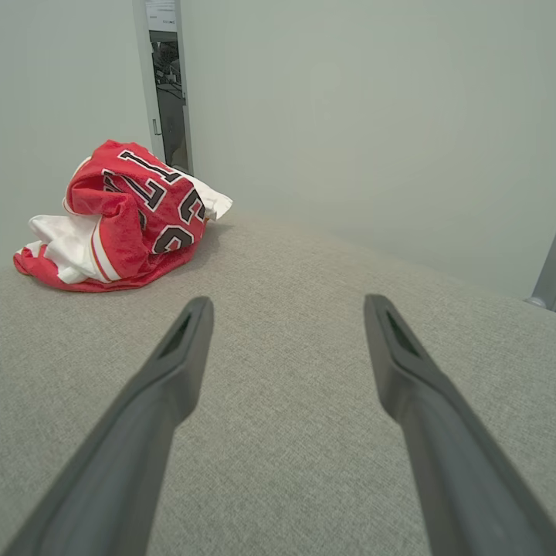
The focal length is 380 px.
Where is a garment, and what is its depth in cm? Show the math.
Pixel: (138, 205)
Endpoints: (73, 290), (166, 165)
Size in the image = sqrt((166 - 73)**2 + (290 - 165)**2) = 156 px
Physical size ~ 15.9 cm
Distance = focal length * physical size / size in the image = 380 * 15.9 / 156 = 38.7 cm
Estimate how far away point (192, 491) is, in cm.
21.1
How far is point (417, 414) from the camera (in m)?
0.07
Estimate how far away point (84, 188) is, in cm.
37.9
